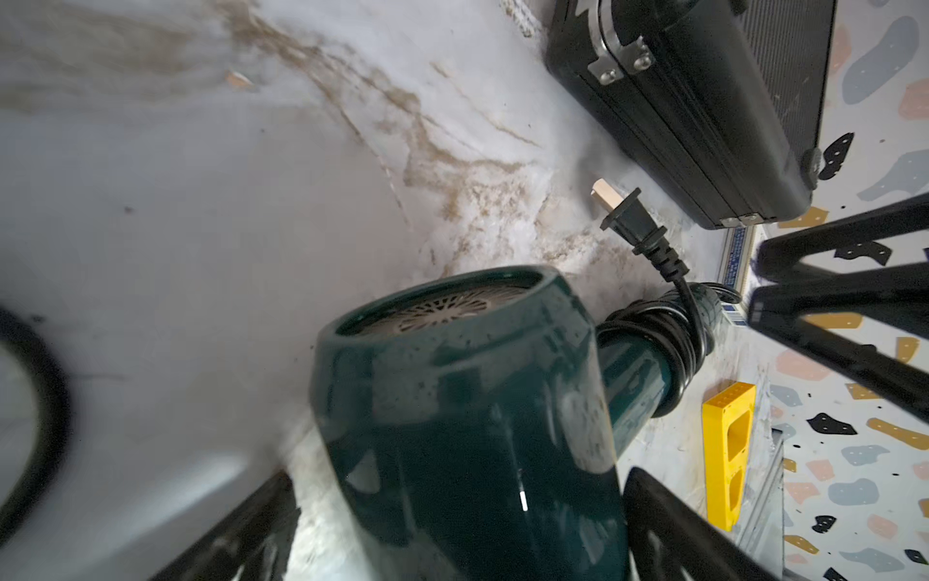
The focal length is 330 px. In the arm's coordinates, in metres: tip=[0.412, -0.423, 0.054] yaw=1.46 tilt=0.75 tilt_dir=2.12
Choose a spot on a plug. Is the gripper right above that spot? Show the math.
Plug: at (630, 221)
Going straight down, the gripper lands at: (411, 448)
Error right in the picture ≈ 0.101 m
Error up in the picture ≈ 0.084 m
Picture right, in the arm's axes = (cos(yaw), sin(yaw)) = (cos(1.46), sin(1.46)) = (0.111, 0.994)
Picture up, in the arm's axes = (-sin(yaw), cos(yaw)) = (-0.994, 0.111)
Move = error right × picture right + error up × picture up = 0.101 × (0.111, 0.994) + 0.084 × (-0.994, 0.111) = (-0.072, 0.110) m
New position = tip + move = (0.412, -0.423) + (-0.072, 0.110) = (0.340, -0.313) m
Length of the move = √((-0.072)² + 0.110²) = 0.131 m
Lined up (within 0.02 m)? 0.131 ≥ 0.02, so no
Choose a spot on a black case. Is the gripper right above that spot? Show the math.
Black case: at (675, 77)
Going straight down, the gripper lands at: (411, 448)
Error right in the picture ≈ 0.098 m
Error up in the picture ≈ 0.136 m
Picture right, in the arm's axes = (cos(yaw), sin(yaw)) = (cos(1.46), sin(1.46)) = (0.111, 0.994)
Picture up, in the arm's axes = (-sin(yaw), cos(yaw)) = (-0.994, 0.111)
Move = error right × picture right + error up × picture up = 0.098 × (0.111, 0.994) + 0.136 × (-0.994, 0.111) = (-0.124, 0.113) m
New position = tip + move = (0.412, -0.423) + (-0.124, 0.113) = (0.288, -0.310) m
Length of the move = √((-0.124)² + 0.113²) = 0.168 m
Lined up (within 0.02 m)? 0.168 ≥ 0.02, so no
